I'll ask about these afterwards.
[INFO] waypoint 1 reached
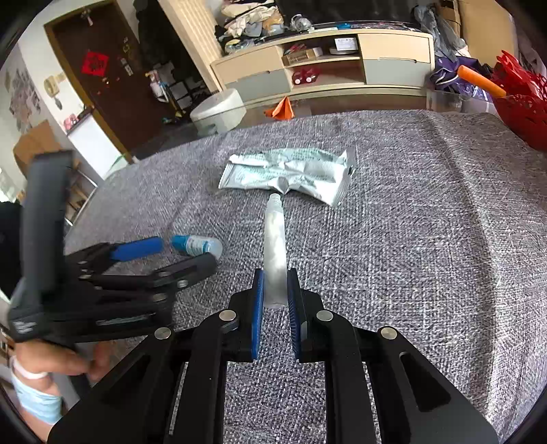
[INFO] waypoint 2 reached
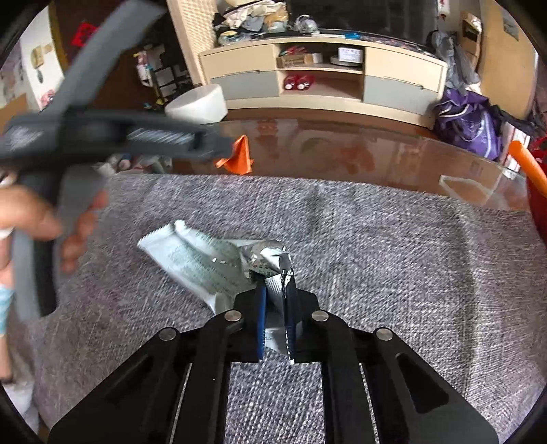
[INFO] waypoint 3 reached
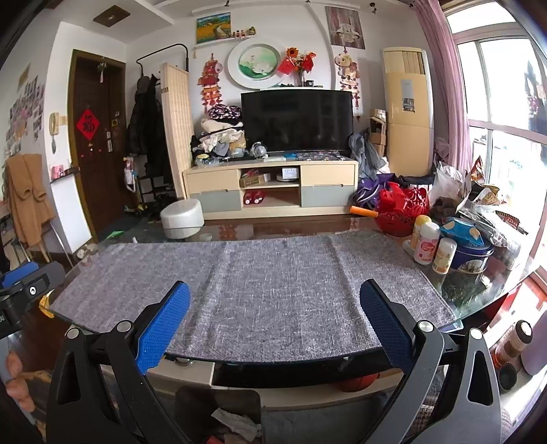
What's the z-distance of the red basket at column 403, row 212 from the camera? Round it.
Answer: 53 centimeters
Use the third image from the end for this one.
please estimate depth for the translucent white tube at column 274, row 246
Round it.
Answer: 14 centimeters
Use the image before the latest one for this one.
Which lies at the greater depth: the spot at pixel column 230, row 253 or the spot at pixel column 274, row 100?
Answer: the spot at pixel column 274, row 100
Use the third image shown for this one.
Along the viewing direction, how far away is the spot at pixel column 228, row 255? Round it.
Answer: 56 centimeters
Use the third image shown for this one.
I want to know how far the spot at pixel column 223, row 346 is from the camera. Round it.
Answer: 30 centimeters
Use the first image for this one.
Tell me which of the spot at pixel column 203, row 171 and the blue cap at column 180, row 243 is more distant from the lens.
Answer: the spot at pixel column 203, row 171
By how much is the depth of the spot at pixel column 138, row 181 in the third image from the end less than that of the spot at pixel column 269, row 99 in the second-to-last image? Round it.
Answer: 79 centimeters
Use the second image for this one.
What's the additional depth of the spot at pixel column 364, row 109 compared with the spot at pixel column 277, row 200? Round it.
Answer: 84 centimeters
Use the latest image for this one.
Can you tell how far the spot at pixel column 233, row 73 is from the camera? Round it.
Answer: 171 centimeters
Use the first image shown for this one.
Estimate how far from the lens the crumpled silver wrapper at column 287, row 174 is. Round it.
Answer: 20 centimeters
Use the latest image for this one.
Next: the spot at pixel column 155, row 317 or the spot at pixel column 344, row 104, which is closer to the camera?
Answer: the spot at pixel column 155, row 317
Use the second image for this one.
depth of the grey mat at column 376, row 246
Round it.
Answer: 13 centimeters
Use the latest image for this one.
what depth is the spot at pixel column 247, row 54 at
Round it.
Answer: 162 centimeters
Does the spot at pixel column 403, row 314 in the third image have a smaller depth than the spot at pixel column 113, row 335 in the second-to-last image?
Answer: yes
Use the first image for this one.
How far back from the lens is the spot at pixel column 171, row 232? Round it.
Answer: 22 centimeters
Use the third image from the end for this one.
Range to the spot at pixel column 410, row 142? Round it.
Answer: 19 centimeters
